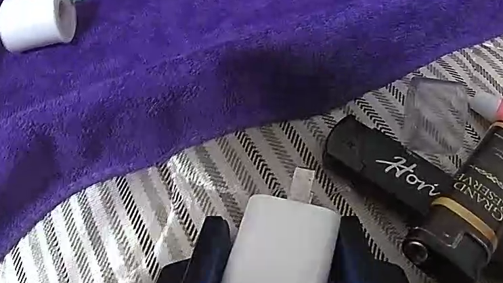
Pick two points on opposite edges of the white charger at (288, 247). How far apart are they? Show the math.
Physical span ≈ 2.5 cm
Edges: (237, 235), (332, 257)
Span in pixels = √((332 - 237)² + (257 - 235)²) = 98 px
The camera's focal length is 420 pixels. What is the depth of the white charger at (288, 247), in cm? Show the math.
Distance = focal length × physical span / span in pixels = 420 × 2.5 / 98 = 10.7 cm
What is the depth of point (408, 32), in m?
0.151
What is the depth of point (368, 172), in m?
0.132
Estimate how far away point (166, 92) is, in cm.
12.3
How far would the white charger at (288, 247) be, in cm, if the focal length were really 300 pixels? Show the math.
Distance = focal length × physical span / span in pixels = 300 × 2.5 / 98 = 7.7 cm
